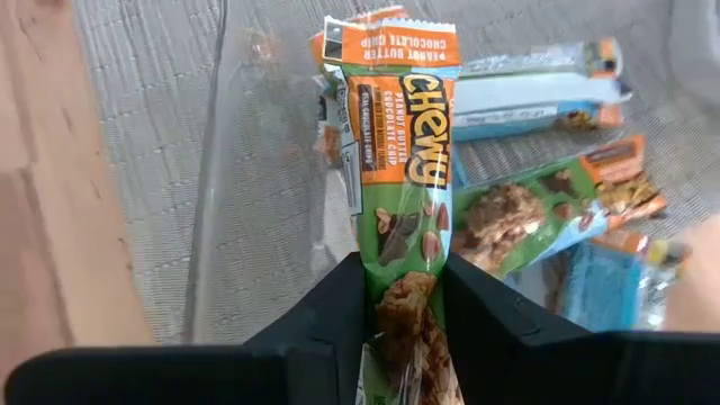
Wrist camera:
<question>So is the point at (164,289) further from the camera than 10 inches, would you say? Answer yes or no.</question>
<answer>No</answer>
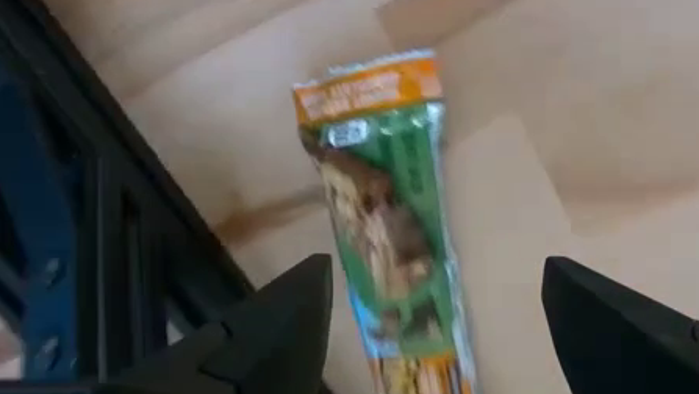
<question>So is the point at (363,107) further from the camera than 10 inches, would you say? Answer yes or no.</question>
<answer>No</answer>
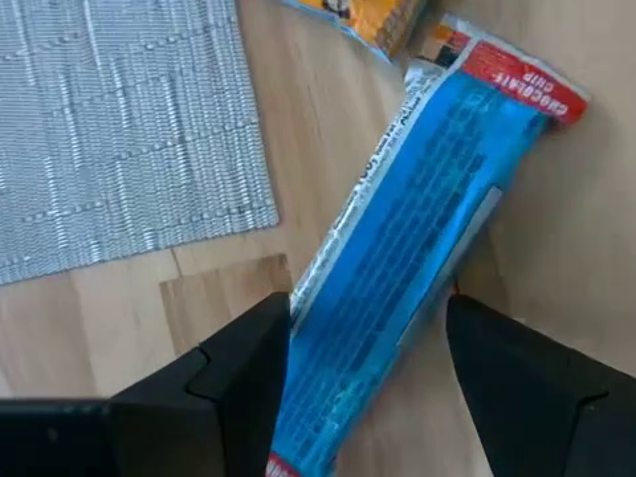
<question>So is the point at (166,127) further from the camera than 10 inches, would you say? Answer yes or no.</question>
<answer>No</answer>
